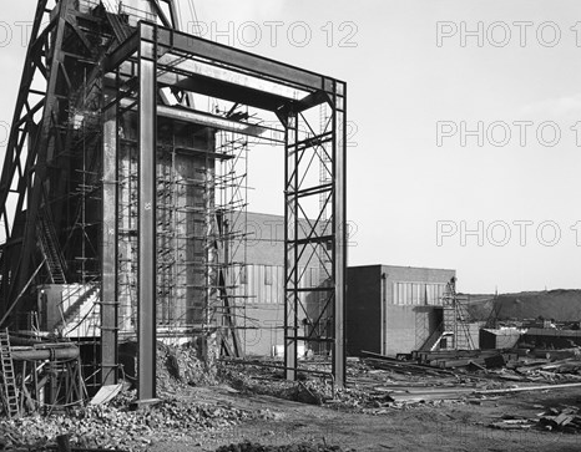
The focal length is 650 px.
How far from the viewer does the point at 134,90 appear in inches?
846

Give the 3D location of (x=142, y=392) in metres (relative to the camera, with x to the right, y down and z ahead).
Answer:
(-4.11, 4.65, 18.34)

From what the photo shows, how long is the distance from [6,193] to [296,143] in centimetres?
1175

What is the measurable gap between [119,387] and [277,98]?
12.3 m

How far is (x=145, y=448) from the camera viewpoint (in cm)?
1416

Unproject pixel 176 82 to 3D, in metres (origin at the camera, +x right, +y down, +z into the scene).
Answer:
(-4.18, -5.26, 23.85)

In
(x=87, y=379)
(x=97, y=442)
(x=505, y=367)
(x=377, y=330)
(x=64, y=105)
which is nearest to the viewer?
(x=97, y=442)

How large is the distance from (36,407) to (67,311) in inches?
168

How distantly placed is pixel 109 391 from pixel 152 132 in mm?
7694

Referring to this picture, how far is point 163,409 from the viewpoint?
17988 millimetres

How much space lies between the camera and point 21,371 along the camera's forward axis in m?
19.5

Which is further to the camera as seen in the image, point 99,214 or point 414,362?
point 414,362

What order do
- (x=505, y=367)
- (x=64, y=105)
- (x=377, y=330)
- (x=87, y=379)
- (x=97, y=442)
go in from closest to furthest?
(x=97, y=442)
(x=87, y=379)
(x=64, y=105)
(x=505, y=367)
(x=377, y=330)

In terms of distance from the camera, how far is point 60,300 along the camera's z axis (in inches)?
841

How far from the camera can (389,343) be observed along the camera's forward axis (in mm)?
42567

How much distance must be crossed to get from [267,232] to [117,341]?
1985 centimetres

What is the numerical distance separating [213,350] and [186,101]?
34.9 ft

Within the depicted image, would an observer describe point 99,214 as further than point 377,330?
No

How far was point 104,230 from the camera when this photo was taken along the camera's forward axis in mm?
22313

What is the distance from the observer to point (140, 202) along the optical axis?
1890 cm

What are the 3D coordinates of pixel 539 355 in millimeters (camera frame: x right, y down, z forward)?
(14392, 7499, 37393)

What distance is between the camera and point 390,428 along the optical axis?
16725 millimetres

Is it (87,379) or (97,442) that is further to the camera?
(87,379)
